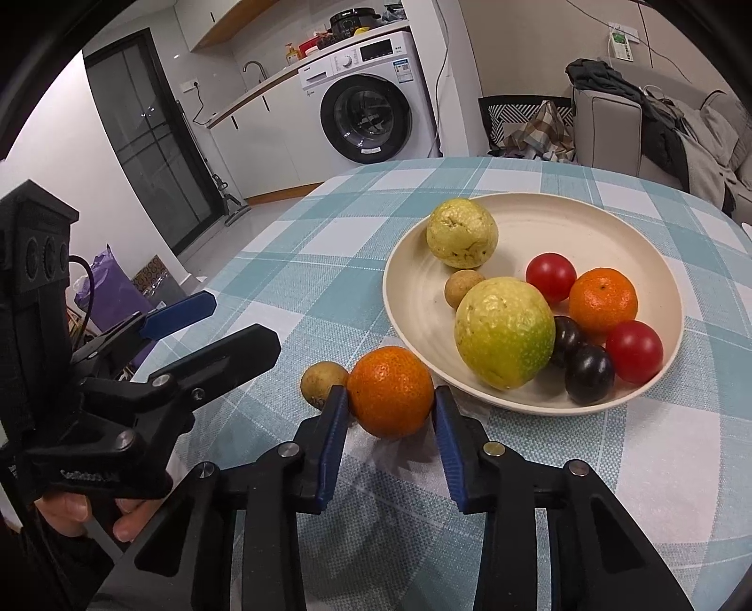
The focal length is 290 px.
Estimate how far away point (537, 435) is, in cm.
11.5
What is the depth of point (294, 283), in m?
0.255
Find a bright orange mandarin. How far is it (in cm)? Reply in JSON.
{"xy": [390, 387], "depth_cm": 10.8}
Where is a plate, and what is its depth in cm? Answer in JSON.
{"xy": [536, 223], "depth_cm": 20.8}
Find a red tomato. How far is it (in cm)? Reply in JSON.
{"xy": [633, 344], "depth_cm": 9.1}
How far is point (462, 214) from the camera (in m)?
0.166
